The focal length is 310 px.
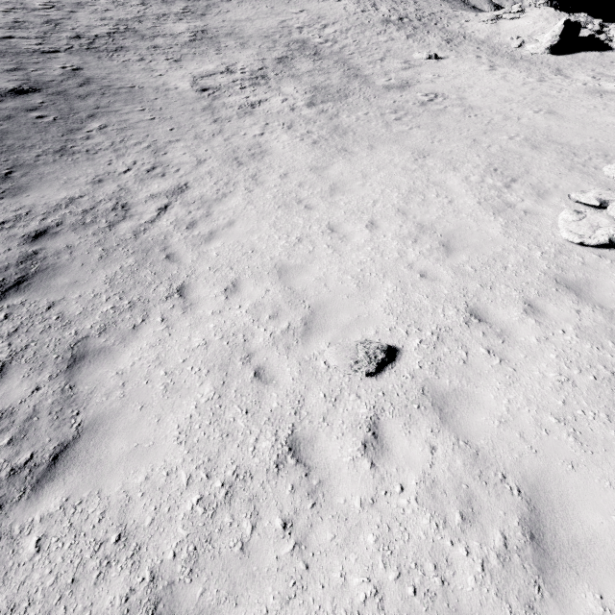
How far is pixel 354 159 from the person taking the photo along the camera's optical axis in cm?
1155

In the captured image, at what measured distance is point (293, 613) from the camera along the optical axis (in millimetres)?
3092

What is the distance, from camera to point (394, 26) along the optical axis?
32.2m

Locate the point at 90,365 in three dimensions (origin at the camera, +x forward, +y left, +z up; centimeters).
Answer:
(515, 363, -97)

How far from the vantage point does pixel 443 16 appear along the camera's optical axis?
3544 cm

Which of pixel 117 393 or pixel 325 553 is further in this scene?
pixel 117 393

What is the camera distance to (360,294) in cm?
643

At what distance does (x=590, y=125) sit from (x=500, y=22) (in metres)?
30.4

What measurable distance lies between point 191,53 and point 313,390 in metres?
27.0

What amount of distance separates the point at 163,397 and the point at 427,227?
23.9ft

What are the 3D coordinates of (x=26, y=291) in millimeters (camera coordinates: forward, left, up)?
(6098, 5574, 314)

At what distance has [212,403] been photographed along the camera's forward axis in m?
4.73

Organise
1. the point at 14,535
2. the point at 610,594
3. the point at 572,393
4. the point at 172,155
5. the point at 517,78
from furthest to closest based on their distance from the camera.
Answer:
the point at 517,78
the point at 172,155
the point at 572,393
the point at 14,535
the point at 610,594

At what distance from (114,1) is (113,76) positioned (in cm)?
1980

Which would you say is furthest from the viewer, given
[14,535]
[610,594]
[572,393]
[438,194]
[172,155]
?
[172,155]

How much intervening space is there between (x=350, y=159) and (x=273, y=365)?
9444 mm

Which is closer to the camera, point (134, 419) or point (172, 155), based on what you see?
point (134, 419)

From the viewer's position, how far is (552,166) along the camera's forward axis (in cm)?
1021

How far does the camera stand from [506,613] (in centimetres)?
305

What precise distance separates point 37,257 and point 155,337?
12.4ft

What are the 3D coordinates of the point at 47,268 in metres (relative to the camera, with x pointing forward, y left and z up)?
(6.63, 5.60, 0.84)

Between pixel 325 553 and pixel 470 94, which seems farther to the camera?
pixel 470 94

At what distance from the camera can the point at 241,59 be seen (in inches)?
901
